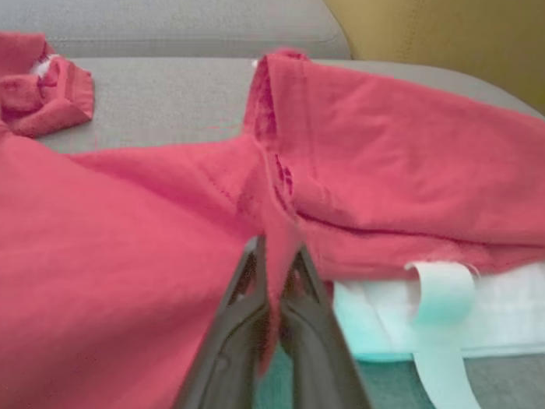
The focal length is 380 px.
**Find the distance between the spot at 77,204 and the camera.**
5.4 in.

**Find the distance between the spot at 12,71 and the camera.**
10.3 in.

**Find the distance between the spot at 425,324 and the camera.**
5.6 in.

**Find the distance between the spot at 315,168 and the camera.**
7.1 in.

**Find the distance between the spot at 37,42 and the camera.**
11.0 in.

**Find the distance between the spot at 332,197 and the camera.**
6.3 in.

